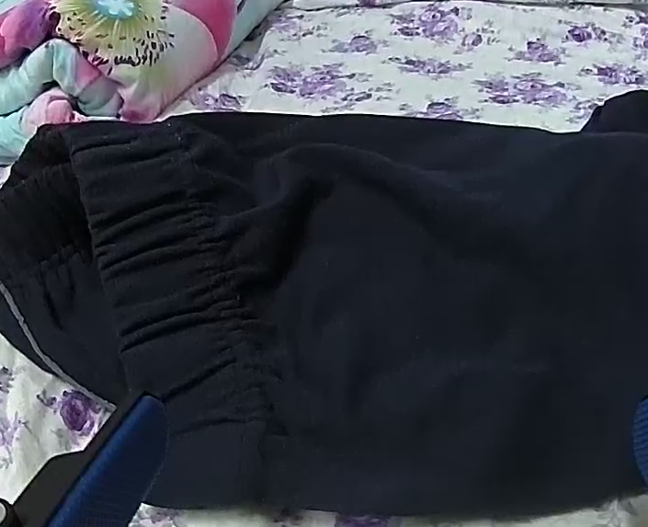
the surface at (40, 11) distance from lens:
12.4 in
the surface at (126, 381) → the surface at (127, 270) length:
1.5 in
the surface at (13, 113) or the surface at (575, 201) farther away:
the surface at (13, 113)
camera-to-surface at (617, 479) distance:
5.3 in
sensor-to-surface at (25, 208) distance:
9.0 in
the surface at (126, 381) depth estimate:
7.5 in
distance from camera to the surface at (127, 270):
7.4 in
3D distance between the surface at (575, 201) and the surface at (40, 11):
13.4 in
